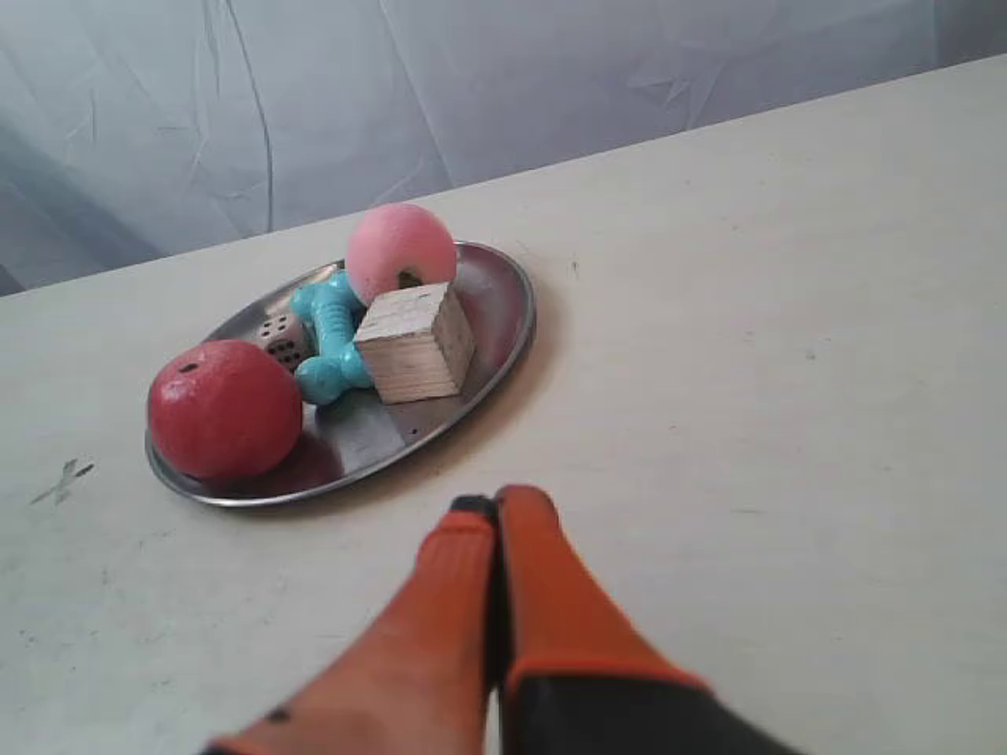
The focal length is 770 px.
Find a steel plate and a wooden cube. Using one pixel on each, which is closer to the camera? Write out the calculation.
Steel plate: pixel (499, 313), depth ≈ 51.0 cm
Wooden cube: pixel (416, 343), depth ≈ 43.4 cm
Compare the depths: 43.4 < 51.0
Closer to the camera: wooden cube
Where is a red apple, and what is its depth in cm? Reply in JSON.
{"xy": [227, 408], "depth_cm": 42.1}
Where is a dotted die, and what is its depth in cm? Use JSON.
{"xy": [285, 337], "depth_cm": 54.5}
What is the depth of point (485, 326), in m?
0.50
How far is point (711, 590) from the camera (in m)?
0.30
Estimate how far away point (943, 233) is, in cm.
43.5
